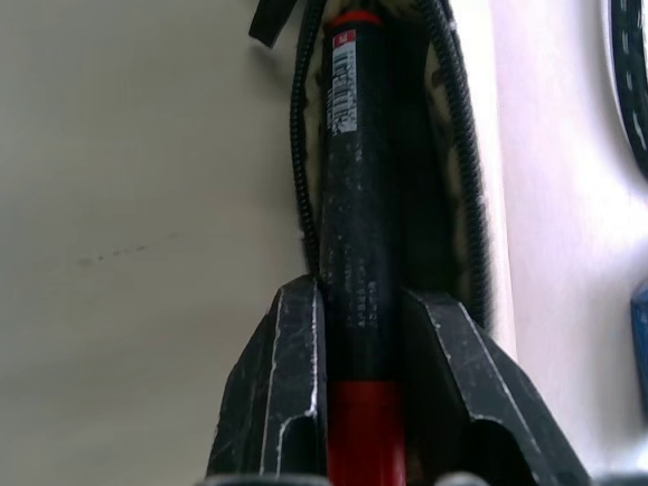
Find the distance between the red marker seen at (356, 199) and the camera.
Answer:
Approx. 9.9 centimeters
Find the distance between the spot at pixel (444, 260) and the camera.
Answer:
Approx. 10.0 centimeters
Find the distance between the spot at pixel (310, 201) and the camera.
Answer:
Approx. 12.6 centimeters
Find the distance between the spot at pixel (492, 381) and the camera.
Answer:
Approx. 6.3 centimeters
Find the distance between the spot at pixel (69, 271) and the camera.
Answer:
Approx. 12.3 centimeters
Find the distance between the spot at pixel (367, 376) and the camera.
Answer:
Approx. 8.4 centimeters
